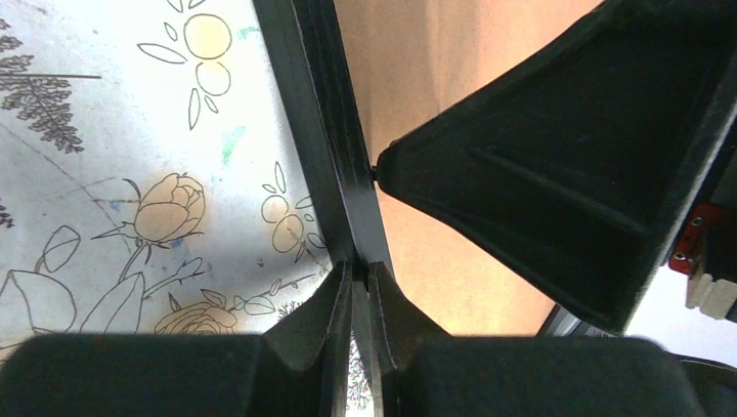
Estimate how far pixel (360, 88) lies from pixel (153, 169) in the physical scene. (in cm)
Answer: 7.0
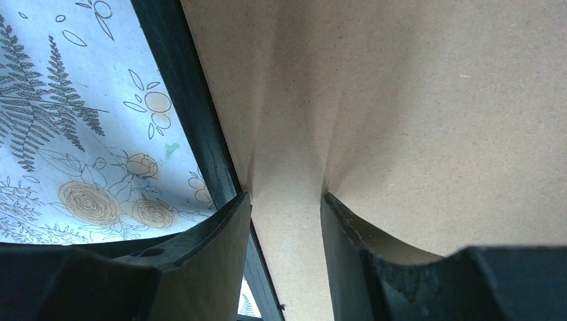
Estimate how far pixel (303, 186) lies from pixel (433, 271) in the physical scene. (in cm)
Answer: 10.7
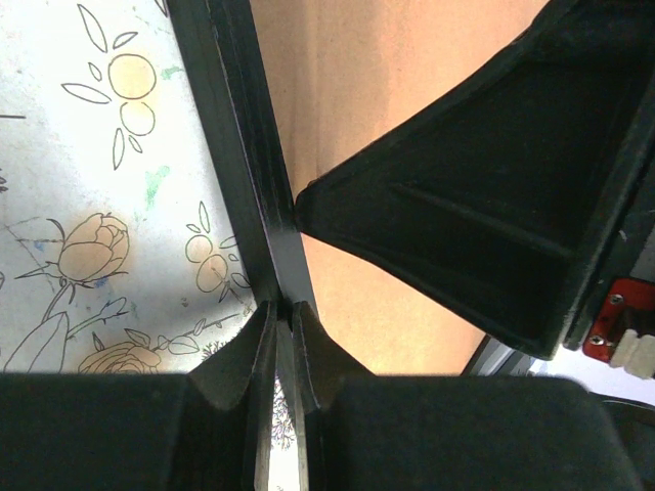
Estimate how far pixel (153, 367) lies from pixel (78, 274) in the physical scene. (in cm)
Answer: 3.8
